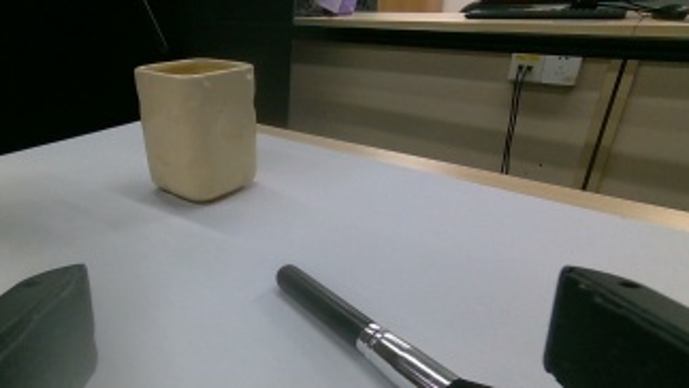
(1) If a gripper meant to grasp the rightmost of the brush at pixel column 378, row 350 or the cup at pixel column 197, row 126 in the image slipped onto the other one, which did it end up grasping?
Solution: The cup
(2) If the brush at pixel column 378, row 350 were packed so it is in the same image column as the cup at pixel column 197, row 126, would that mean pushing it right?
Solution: No
